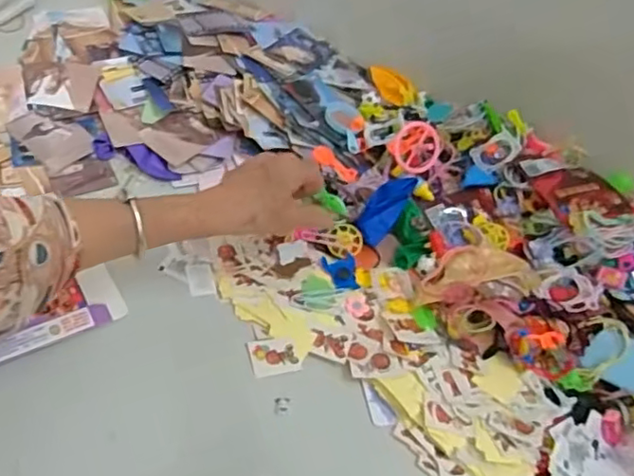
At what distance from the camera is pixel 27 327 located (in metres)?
0.437

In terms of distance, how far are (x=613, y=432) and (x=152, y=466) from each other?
0.373 m

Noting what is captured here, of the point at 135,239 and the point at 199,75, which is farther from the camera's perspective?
the point at 199,75

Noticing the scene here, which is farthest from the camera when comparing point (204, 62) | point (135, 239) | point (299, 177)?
point (204, 62)

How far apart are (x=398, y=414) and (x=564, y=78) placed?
0.487 metres

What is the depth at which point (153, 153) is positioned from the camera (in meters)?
0.589

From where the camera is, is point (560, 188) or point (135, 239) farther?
point (560, 188)

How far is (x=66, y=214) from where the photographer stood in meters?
0.365

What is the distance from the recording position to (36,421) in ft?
1.355

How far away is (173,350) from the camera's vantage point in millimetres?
479

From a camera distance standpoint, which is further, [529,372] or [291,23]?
[291,23]

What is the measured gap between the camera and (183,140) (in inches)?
23.77

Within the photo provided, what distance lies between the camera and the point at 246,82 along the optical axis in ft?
2.154

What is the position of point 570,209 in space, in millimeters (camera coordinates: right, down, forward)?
(230, -26, 618)

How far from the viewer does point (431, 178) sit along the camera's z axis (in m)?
0.653

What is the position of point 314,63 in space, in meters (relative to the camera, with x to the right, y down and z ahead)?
(-0.009, -0.209, 0.734)

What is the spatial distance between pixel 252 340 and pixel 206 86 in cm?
29.6

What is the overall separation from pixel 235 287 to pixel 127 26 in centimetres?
38.0

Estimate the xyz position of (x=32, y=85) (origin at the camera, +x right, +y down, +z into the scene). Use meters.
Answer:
(-0.305, -0.163, 0.600)

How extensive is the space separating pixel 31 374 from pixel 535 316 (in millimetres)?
425

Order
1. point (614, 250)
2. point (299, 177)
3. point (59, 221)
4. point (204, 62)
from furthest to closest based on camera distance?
1. point (204, 62)
2. point (614, 250)
3. point (299, 177)
4. point (59, 221)

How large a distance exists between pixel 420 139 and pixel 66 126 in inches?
14.22

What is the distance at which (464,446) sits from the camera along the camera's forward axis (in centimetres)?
48.5
